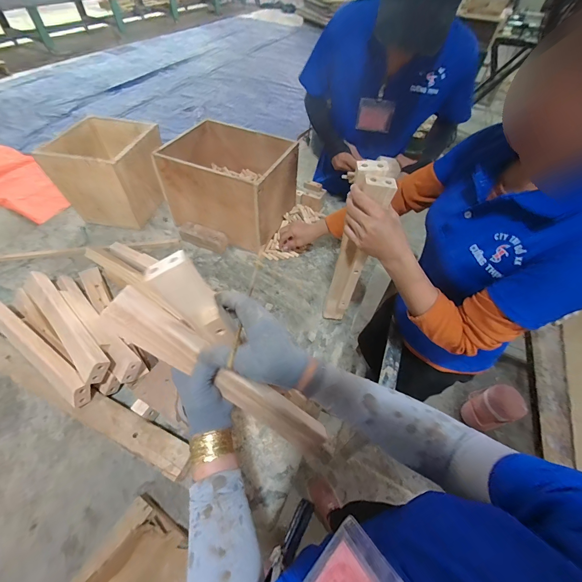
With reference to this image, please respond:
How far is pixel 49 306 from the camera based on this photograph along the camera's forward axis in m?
0.639

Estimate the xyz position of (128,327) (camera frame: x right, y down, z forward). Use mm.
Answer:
(-182, 41, 321)

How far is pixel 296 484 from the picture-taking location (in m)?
1.206

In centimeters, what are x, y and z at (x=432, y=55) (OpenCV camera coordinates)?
(35.2, -58.5, 71.3)

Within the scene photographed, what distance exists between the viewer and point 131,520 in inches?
40.05

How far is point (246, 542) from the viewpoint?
31.8 cm

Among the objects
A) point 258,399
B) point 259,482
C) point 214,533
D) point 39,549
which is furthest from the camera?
point 39,549

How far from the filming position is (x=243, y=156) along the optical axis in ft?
3.129

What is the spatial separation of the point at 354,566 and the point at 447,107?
1067 mm

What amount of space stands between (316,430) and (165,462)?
0.276 meters

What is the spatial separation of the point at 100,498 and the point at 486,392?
64.28 inches

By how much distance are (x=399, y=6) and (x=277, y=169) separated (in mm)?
412

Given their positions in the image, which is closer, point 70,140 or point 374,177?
point 374,177

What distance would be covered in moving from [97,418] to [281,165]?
2.363 ft

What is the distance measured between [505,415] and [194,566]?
137.2 cm

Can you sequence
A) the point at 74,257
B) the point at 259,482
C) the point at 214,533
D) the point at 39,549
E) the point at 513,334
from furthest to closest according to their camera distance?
the point at 39,549 → the point at 74,257 → the point at 259,482 → the point at 513,334 → the point at 214,533

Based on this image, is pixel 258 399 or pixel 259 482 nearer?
pixel 258 399

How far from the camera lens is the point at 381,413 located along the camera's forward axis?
33.3 cm

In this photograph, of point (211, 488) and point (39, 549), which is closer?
point (211, 488)

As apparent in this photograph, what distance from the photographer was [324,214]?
3.321ft

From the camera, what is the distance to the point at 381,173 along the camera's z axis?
1.445ft

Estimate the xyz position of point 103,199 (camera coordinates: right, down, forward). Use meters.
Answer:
(-0.567, -0.277, 0.866)

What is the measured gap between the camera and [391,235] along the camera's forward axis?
449mm
